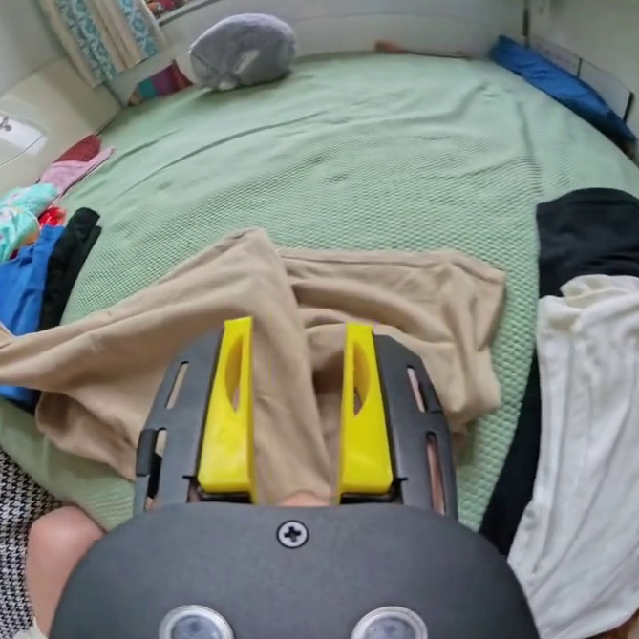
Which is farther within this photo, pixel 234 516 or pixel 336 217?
pixel 336 217

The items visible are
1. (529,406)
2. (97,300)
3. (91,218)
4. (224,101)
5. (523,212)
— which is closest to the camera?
(529,406)

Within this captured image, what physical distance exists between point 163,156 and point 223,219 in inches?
15.07

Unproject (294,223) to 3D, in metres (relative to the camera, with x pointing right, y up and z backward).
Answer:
(-0.027, 0.108, -0.290)

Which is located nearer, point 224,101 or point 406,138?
point 406,138

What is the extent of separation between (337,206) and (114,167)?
76.2cm

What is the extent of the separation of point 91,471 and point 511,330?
0.445m

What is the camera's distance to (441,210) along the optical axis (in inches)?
10.34

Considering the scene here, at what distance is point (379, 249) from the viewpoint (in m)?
0.250

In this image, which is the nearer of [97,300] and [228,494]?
[228,494]

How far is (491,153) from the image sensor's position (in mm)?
307

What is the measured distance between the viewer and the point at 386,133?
35.9cm

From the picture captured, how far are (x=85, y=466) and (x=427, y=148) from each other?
0.606 meters

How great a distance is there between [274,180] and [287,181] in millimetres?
20

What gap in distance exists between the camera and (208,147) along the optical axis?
0.454 meters

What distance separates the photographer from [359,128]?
1.239 ft

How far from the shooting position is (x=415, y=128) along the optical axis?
14.21 inches

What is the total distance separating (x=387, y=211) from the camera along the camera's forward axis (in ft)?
0.897

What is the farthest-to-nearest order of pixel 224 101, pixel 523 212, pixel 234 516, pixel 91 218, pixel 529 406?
pixel 224 101 > pixel 91 218 > pixel 523 212 > pixel 529 406 > pixel 234 516

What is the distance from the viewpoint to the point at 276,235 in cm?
28.7

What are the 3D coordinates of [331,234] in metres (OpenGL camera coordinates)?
(0.014, 0.089, -0.272)

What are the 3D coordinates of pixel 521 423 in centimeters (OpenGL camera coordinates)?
(15.1, -7.4, -15.6)

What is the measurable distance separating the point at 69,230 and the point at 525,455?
2.183 ft
